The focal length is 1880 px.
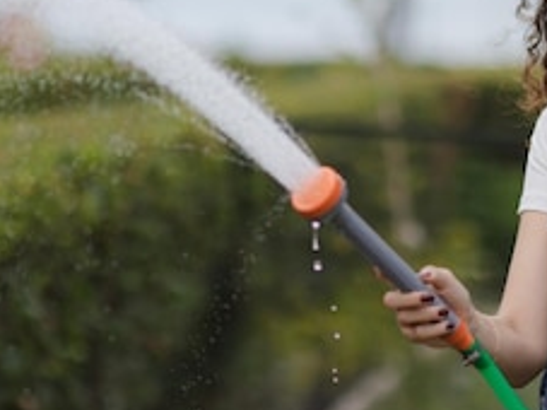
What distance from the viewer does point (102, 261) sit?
5.95 meters

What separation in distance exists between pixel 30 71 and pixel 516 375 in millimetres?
2686

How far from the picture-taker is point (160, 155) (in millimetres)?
6485

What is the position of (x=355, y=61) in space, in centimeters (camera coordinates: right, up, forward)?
(52, 91, 1194)

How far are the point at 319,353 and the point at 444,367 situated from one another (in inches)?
20.5

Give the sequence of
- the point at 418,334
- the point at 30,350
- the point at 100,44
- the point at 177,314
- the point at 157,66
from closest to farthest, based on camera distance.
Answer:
1. the point at 418,334
2. the point at 157,66
3. the point at 100,44
4. the point at 30,350
5. the point at 177,314

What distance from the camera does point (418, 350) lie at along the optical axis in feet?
25.7

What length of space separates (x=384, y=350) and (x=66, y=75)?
293 cm

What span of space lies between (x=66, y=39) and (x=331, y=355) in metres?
3.01

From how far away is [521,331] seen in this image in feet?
8.65

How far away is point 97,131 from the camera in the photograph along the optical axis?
615cm

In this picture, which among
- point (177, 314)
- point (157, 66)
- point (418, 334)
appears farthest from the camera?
point (177, 314)

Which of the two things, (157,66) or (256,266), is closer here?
(157,66)

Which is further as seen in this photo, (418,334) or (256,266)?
(256,266)

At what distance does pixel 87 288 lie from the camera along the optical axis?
5838 mm

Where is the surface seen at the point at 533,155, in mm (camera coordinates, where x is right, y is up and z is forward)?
(377, 72, 2725)

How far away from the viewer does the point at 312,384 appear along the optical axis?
8174 mm

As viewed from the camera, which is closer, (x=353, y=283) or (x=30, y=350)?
(x=30, y=350)

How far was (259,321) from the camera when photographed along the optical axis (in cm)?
758

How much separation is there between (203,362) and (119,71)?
2.18 m

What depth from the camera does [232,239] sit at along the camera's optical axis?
7572mm

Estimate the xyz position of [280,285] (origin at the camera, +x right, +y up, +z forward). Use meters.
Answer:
(0.03, -0.33, 7.70)

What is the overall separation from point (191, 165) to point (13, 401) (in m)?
1.72
